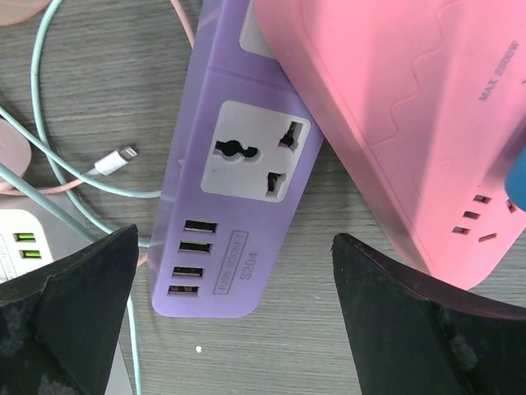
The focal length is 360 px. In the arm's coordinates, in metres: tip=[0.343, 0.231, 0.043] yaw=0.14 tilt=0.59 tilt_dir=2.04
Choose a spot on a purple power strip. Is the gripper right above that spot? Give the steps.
Purple power strip: at (220, 230)
Going straight down, the gripper lands at: (233, 238)
Gap right in the image ≈ -0.002 m
Gap up in the image ≈ 0.010 m
Image right, in the arm's axes = (cos(yaw), sin(yaw)) = (cos(0.14), sin(0.14)) = (0.990, 0.140)
Image up, in the arm's axes = (-sin(yaw), cos(yaw)) = (-0.140, 0.990)
Move = gap right × image right + gap up × image up = -0.002 × (0.990, 0.140) + 0.010 × (-0.140, 0.990) = (-0.003, 0.010) m
Goal = tip + move = (0.343, 0.231) + (-0.003, 0.010) = (0.340, 0.241) m
Distance to move = √((-0.003)² + 0.010²) = 0.010 m
Lined up (within 0.02 m)? 0.010 < 0.02, so yes
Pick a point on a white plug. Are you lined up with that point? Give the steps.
White plug: at (17, 239)
Going straight down, the gripper lands at: (233, 238)
Gap right in the image ≈ -0.109 m
Gap up in the image ≈ -0.011 m
Image right, in the arm's axes = (cos(yaw), sin(yaw)) = (cos(0.14), sin(0.14)) = (0.990, 0.140)
Image up, in the arm's axes = (-sin(yaw), cos(yaw)) = (-0.140, 0.990)
Move = gap right × image right + gap up × image up = -0.109 × (0.990, 0.140) + (-0.011) × (-0.140, 0.990) = (-0.106, -0.026) m
Goal = tip + move = (0.343, 0.231) + (-0.106, -0.026) = (0.237, 0.205) m
Distance to move = √((-0.106)² + (-0.026)²) = 0.109 m
Lined up (within 0.02 m)? 0.109 ≥ 0.02, so no
